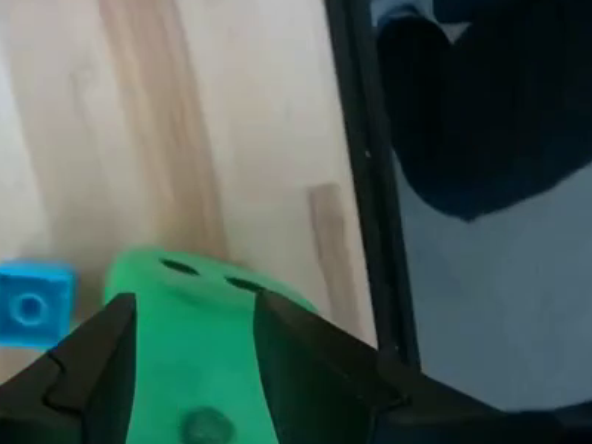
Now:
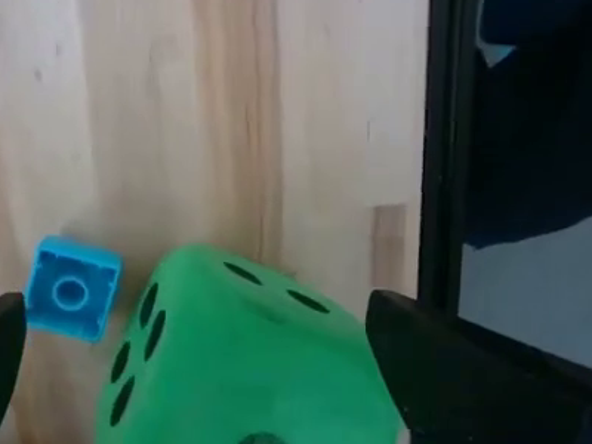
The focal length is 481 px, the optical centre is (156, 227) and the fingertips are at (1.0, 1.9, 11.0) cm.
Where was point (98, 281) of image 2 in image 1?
[53, 295]
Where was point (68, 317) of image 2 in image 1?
[31, 331]
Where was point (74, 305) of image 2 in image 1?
[35, 319]
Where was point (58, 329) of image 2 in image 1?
[24, 343]
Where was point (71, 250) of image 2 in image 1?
[24, 270]
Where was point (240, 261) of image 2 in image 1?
[181, 256]
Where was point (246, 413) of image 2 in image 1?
[182, 394]
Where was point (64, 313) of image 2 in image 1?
[26, 328]
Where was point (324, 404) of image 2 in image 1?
[254, 373]
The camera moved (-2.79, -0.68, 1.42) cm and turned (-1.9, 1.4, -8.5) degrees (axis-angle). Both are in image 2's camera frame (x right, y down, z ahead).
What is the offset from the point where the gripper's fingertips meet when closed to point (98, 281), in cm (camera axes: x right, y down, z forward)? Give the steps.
Match in image 1: (53, 295)
Lens distortion: small
With the camera's turn undone = (53, 295) rotated by (1.9, -1.4, 8.5) degrees = (33, 262)
Disparity in x = 33 - 98 = -65 px
Pixels from centre = 33 - 156 = -123 px
Depth = (focal length × move right - pixels from centre × move ahead) / disparity = (481 × (-2.79) - (-123) × 1.42) / (-65) = (-1341.99 - (-174.66)) / (-65) = -1167.33 / (-65) = 18.0 cm
Right of the camera = (x - centre x) × depth / focal length = (98 - 156) × 18.0 / 481 = -2.2 cm
Down from the camera = (y - centre y) × depth / focal length = (281 - 227) × 18.0 / 481 = 2.0 cm
From the fingertips = (right, down, depth) - fingertips = (-2.2, 2.0, 18.0) - (1.0, 1.9, 11.0) = (-3.2, 0.1, 7.0) cm
Between the fingers? no
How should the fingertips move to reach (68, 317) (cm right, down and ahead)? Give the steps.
Match in image 1: (31, 331)
Lens distortion: small
With the camera's turn undone = (31, 331) rotated by (1.9, -1.4, 8.5) degrees = (6, 295)
Disparity in x = 6 - 68 = -62 px
Pixels from centre = 6 - 156 = -150 px
Depth = (focal length × move right - pixels from centre × move ahead) / disparity = (481 × (-2.79) - (-150) × 1.42) / (-62) = (-1341.99 - (-213)) / (-62) = -1128.99 / (-62) = 18.2 cm
Right of the camera = (x - centre x) × depth / focal length = (68 - 156) × 18.2 / 481 = -3.3 cm
Down from the camera = (y - centre y) × depth / focal length = (317 - 227) × 18.2 / 481 = 3.4 cm
From the fingertips = (right, down, depth) - fingertips = (-3.3, 3.4, 18.2) - (1.0, 1.9, 11.0) = (-4.3, 1.5, 7.2) cm
Between the fingers? no
